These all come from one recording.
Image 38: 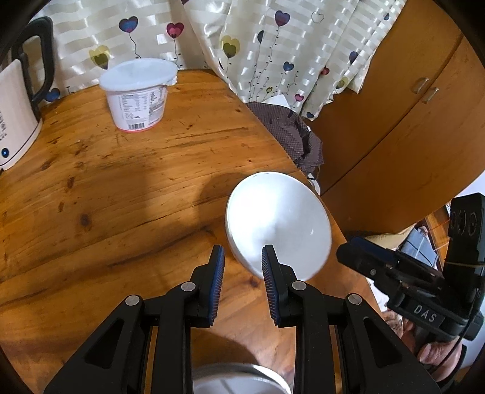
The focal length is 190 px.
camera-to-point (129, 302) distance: 6.2 cm
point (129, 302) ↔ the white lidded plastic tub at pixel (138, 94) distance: 23.0 cm
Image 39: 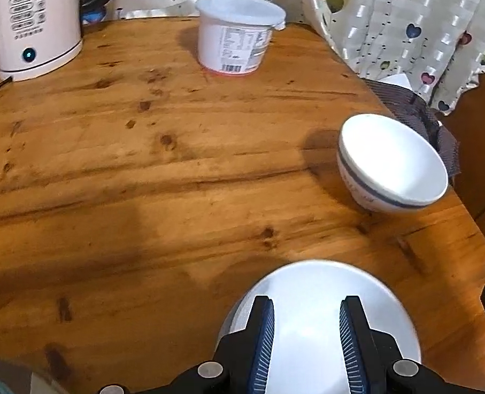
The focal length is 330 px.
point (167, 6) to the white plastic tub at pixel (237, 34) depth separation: 16.2 cm
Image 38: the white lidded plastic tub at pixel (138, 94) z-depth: 17.9 cm
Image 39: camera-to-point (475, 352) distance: 21.7 cm
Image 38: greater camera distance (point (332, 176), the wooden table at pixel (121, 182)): Point (332, 176)
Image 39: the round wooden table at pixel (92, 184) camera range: 27.3 cm
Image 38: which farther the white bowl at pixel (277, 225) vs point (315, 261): The white bowl at pixel (277, 225)
